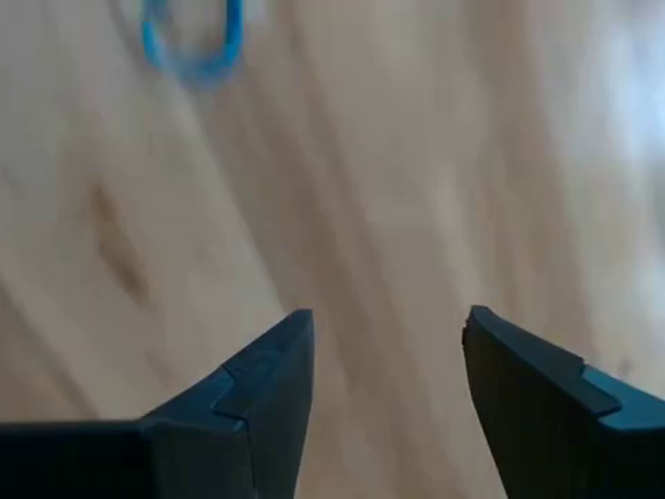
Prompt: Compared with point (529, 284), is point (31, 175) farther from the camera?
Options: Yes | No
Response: No

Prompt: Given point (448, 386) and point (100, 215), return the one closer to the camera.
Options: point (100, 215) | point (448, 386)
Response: point (100, 215)

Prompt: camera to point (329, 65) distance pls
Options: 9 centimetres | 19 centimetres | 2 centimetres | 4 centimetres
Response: 19 centimetres

